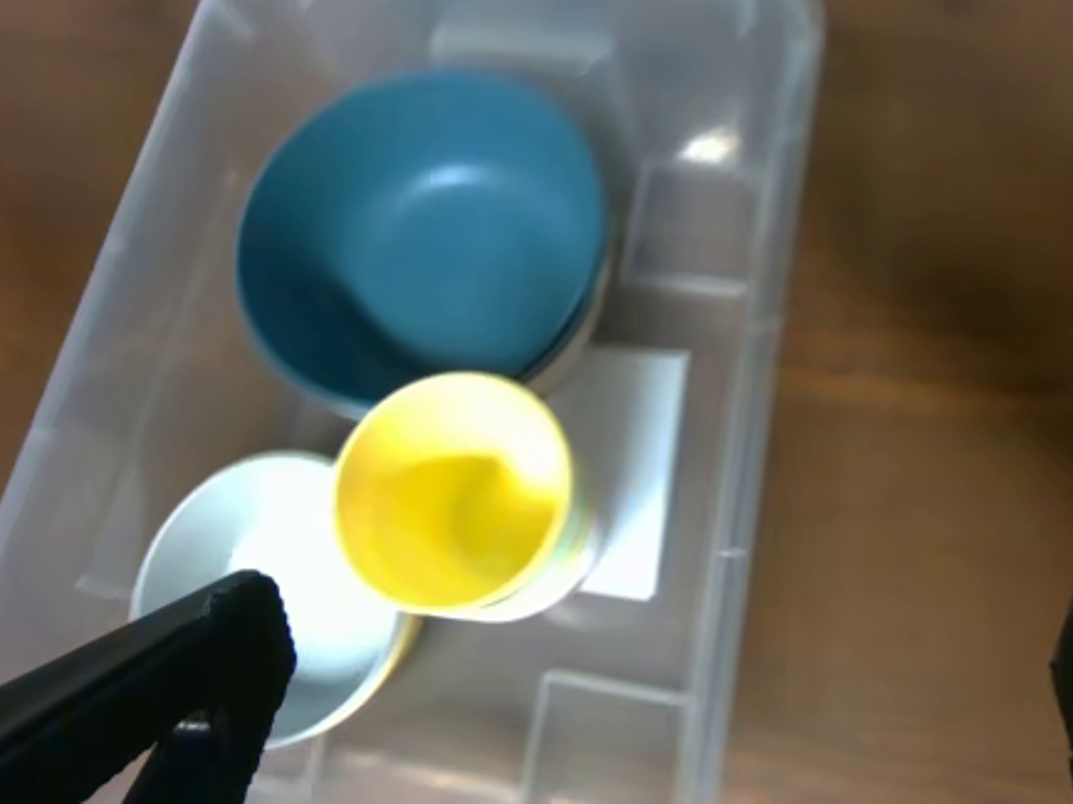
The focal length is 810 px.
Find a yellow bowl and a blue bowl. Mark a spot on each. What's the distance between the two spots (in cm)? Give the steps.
Yellow bowl: at (456, 461), depth ≈ 28.1 cm
Blue bowl: at (424, 231), depth ≈ 41.1 cm
Difference across the image ≈ 11.2 cm
Depth difference = 41.1 - 28.1 = 13.0 cm
Total distance = sqrt(difference across the image^2 + depth difference^2) = sqrt(11.2^2 + 13.0^2) = 17.2 cm
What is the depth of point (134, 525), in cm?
34.5
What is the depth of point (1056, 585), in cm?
37.3
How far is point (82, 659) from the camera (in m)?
0.070
